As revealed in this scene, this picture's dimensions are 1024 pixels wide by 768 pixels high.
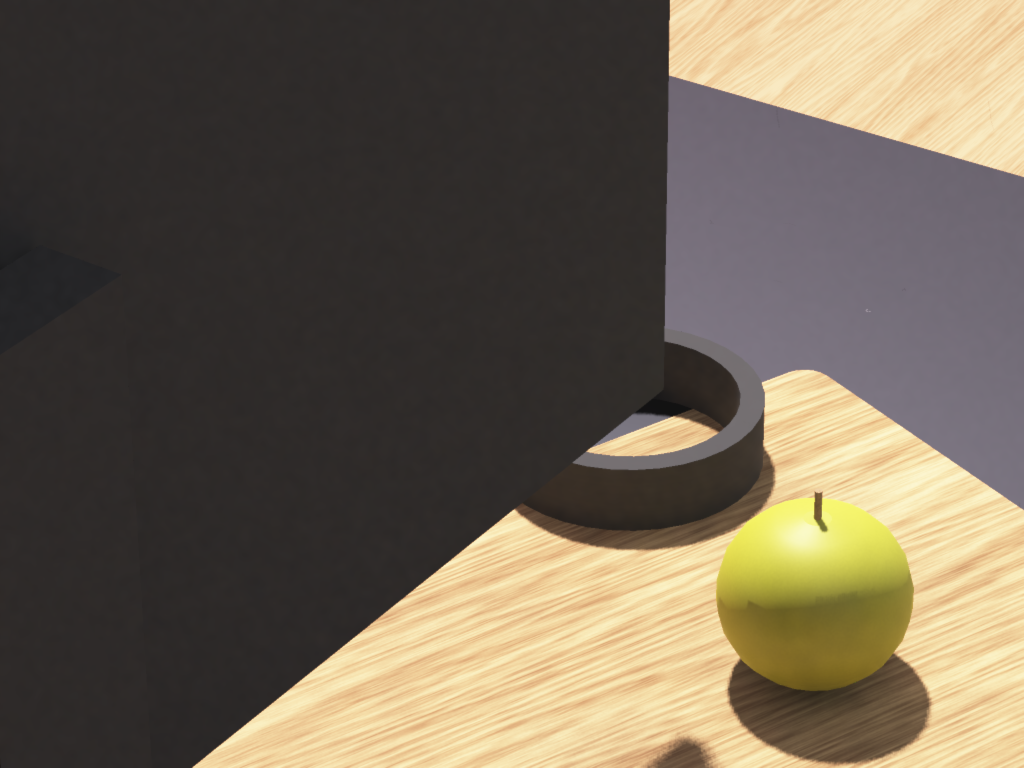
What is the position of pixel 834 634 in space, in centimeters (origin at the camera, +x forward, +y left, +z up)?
(130.4, -9.8, -7.6)

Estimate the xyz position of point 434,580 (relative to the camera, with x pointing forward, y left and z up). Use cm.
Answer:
(139.0, 2.5, -6.4)

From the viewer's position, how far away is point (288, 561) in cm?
115.4

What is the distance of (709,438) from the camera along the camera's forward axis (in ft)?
4.651

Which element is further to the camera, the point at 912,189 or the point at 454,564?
the point at 912,189

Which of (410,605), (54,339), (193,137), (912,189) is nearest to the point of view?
(54,339)

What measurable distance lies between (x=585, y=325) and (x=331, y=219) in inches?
5.98

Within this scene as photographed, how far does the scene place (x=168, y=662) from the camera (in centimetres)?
111.9

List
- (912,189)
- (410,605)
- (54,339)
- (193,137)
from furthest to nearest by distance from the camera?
1. (912,189)
2. (410,605)
3. (193,137)
4. (54,339)

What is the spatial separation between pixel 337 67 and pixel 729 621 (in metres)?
0.291

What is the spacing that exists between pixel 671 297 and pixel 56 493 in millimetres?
566

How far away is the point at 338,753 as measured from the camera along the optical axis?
1310 millimetres

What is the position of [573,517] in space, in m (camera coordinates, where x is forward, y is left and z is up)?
(1.416, -0.020, -0.044)

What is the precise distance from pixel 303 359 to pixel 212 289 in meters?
0.053

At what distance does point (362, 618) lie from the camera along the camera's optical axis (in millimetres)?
1196

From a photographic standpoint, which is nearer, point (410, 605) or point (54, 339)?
point (54, 339)

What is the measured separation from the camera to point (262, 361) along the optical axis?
111.3cm

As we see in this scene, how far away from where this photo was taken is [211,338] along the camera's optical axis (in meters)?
1.090

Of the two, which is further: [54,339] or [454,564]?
[454,564]

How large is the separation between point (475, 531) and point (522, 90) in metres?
0.135

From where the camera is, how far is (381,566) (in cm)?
119.6

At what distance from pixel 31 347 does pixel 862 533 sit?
0.403 metres

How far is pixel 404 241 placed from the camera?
115.5 cm
